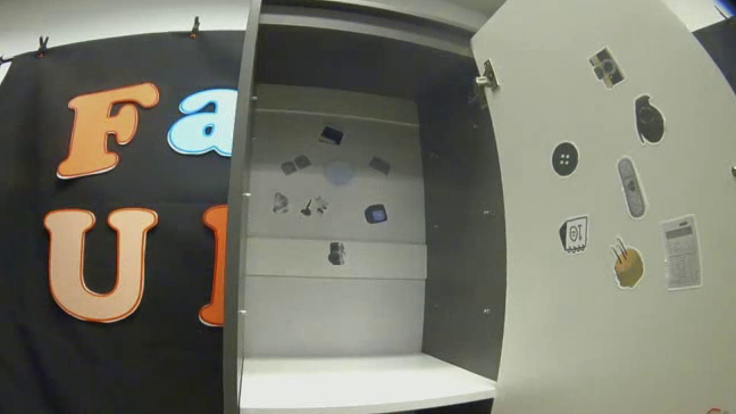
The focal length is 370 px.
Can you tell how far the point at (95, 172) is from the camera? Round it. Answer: 0.72 metres, roughly.
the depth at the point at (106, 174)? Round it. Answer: 0.72 metres or so.
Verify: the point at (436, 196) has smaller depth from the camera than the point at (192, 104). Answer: yes
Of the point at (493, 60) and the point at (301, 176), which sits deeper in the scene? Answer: It's the point at (301, 176).
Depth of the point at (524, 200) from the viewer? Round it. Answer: Roughly 0.43 metres from the viewpoint.
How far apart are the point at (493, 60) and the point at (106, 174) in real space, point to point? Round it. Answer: I get 0.87 metres.
